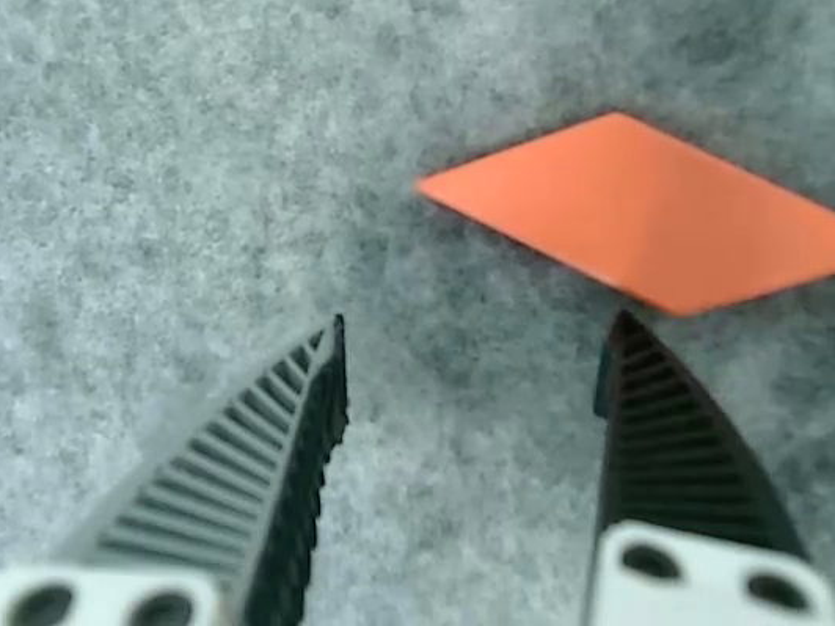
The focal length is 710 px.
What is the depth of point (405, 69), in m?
0.122
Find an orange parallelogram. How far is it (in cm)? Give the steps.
Location: (656, 212)
Opposite edges: (625, 290), (692, 145)
Span in pixels = sqrt((692 - 625)**2 + (290 - 145)**2) = 160 px
Physical span ~ 2.5 cm
Distance = focal length * physical span / span in pixels = 710 * 2.5 / 160 = 11.1 cm
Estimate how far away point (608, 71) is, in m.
0.118
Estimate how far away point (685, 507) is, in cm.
8.3
